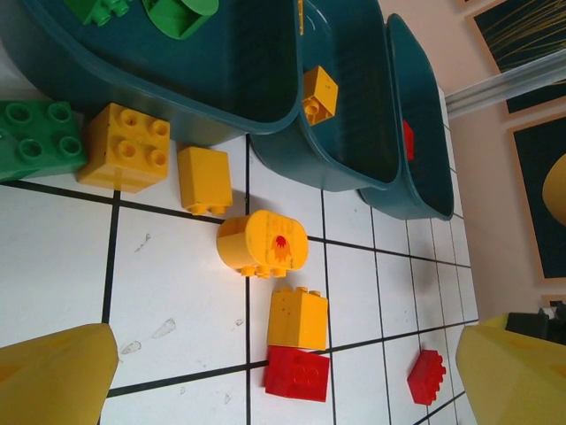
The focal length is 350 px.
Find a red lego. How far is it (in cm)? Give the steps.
Position in the image: (295, 372)
Edges: (294, 398), (300, 350)
Span in pixels = sqrt((300 - 294)^2 + (398 - 350)^2) = 48 px
True span: about 3.2 cm
Depth = focal length * true span / span in pixels = 350 * 3.2 / 48 = 23.3 cm
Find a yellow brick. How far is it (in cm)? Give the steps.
Position in the image: (205, 185)
Edges: (202, 149), (207, 209)
Span in pixels = sqrt((207 - 202)^2 + (209 - 149)^2) = 60 px
True span: about 4.0 cm
Depth = focal length * true span / span in pixels = 350 * 4.0 / 60 = 23.3 cm
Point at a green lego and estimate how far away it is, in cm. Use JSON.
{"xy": [40, 141], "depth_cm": 15.6}
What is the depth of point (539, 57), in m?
0.692
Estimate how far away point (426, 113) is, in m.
0.503
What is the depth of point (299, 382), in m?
0.246
